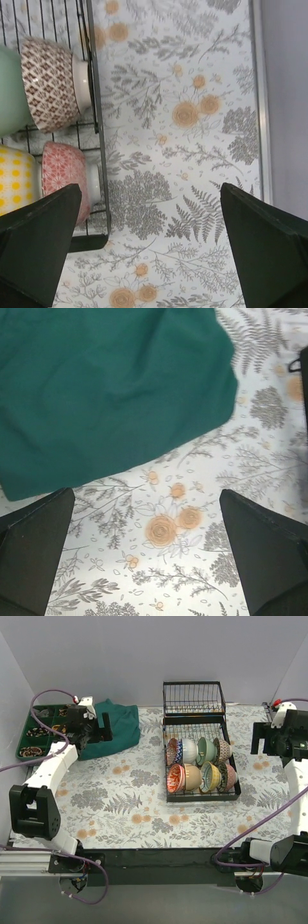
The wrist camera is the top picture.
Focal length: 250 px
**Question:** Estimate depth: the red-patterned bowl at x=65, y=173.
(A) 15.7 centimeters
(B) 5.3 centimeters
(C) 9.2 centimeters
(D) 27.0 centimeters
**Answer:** D

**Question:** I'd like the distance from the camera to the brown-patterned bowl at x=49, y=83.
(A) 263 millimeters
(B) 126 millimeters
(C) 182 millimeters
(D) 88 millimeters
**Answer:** A

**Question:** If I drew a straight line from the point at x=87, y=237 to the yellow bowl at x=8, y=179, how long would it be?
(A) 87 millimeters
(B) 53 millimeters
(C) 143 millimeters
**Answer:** C

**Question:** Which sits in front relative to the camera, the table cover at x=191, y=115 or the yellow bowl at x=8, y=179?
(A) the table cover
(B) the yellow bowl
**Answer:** B

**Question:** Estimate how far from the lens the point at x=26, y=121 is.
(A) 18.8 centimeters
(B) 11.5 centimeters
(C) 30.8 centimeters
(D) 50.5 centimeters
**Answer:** C

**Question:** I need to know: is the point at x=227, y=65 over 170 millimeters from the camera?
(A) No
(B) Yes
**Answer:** B

